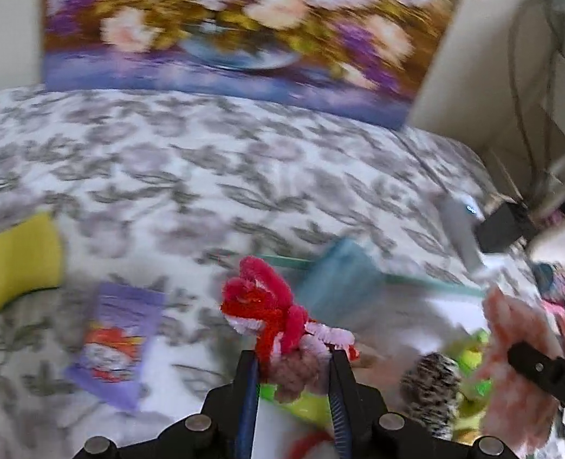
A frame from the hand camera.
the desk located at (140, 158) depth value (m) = 0.331
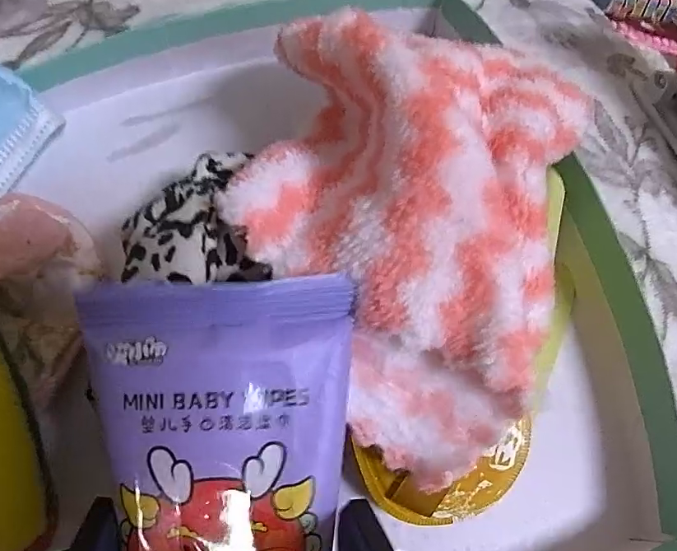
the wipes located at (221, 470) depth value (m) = 0.101
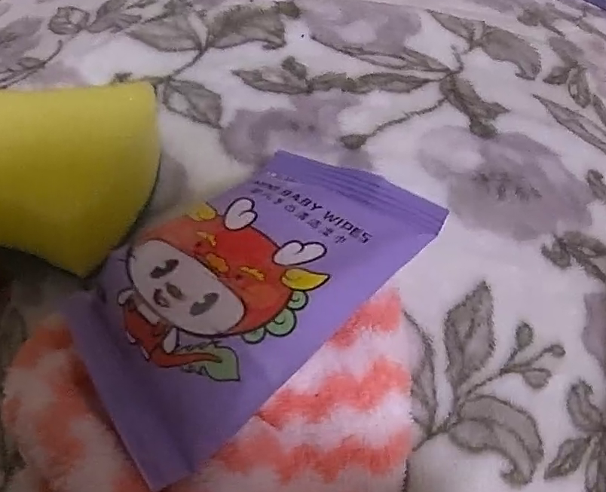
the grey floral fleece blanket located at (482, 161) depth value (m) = 0.173
